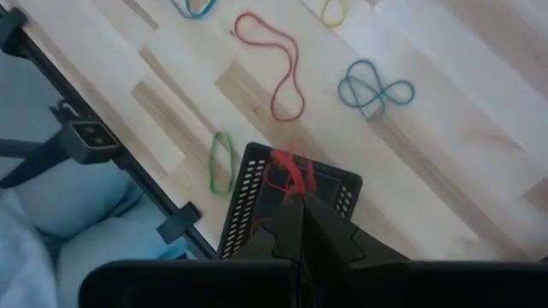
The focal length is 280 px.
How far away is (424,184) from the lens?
0.29m

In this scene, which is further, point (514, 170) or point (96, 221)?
point (96, 221)

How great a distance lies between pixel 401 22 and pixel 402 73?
51 mm

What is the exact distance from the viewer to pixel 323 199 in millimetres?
308

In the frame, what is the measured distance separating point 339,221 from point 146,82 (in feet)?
1.11

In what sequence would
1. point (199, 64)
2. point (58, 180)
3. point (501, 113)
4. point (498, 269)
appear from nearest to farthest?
point (498, 269) → point (501, 113) → point (199, 64) → point (58, 180)

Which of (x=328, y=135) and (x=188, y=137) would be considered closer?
(x=328, y=135)

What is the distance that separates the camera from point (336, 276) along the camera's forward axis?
65mm

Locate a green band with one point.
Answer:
(221, 161)

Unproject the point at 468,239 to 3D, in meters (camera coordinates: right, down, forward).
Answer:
(0.199, 0.086, 0.284)

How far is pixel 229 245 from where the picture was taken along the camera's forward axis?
29.5 cm

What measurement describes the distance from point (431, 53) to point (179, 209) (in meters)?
0.33

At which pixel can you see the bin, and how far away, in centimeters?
(249, 192), 30.1 centimeters

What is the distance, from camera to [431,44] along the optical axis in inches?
10.92

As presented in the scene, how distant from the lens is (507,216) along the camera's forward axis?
27.5 centimetres

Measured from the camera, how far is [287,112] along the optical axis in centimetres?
31.2

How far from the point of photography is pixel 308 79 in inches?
11.99

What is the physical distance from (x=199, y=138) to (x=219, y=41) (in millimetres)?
115

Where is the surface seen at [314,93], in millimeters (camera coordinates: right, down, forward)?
(43, -68, 304)
